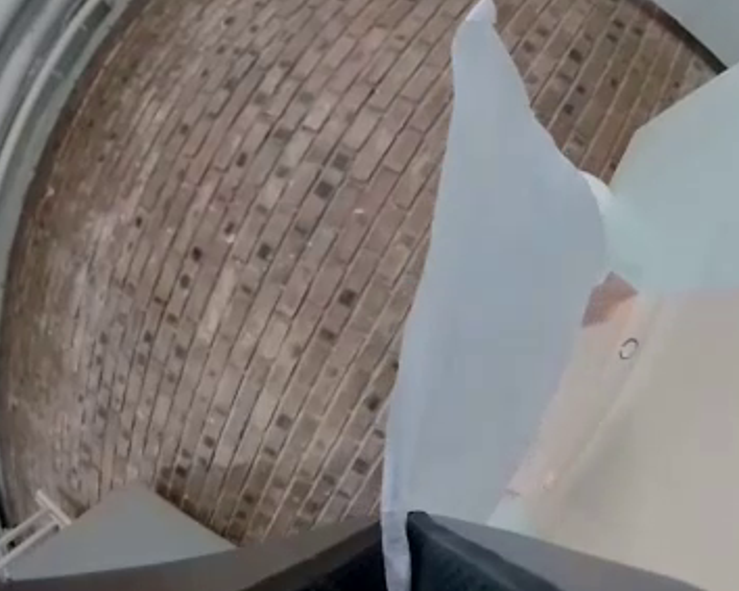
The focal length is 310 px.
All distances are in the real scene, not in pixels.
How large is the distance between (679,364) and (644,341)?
0.249ft

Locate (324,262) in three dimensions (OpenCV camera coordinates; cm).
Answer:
(-11.2, -8.5, 80.3)

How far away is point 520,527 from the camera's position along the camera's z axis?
30.4 cm

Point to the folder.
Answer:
[712,450]

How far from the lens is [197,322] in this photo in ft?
2.790

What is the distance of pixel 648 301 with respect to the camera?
0.329 meters

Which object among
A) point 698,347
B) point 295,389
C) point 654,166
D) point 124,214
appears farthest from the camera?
point 124,214

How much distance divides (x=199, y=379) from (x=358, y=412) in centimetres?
47.5

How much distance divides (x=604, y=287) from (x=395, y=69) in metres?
0.784

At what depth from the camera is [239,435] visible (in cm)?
82.2

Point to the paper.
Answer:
(493, 282)

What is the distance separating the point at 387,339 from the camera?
30.37 inches

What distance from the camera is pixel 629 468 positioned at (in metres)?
0.214

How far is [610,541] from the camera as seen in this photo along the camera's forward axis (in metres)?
0.179

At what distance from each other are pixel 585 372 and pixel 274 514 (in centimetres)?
92.7

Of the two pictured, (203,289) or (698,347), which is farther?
(203,289)

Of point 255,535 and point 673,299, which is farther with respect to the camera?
point 255,535

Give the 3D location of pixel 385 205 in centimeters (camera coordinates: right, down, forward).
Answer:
(3.7, -22.4, 78.9)

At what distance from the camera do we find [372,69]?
0.817 meters
